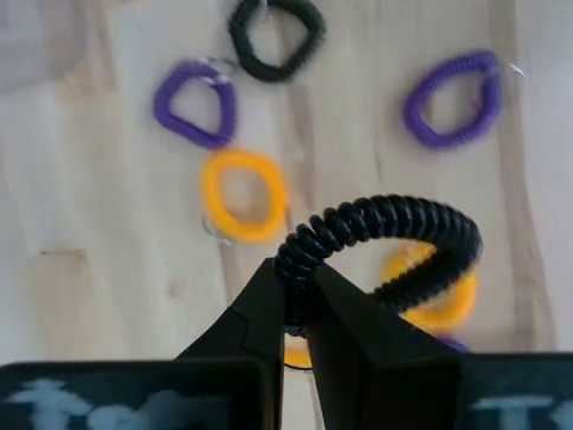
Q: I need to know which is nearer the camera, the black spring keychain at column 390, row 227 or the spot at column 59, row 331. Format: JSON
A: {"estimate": "black spring keychain at column 390, row 227"}
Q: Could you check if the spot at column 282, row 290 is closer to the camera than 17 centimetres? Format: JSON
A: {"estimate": true}
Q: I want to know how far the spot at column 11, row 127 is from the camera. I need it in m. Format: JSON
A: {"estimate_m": 0.234}
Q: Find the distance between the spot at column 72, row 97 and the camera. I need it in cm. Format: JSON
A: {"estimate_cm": 22.8}
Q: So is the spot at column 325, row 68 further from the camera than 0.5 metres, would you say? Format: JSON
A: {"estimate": false}
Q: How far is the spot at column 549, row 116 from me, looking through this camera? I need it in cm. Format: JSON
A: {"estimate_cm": 20.9}
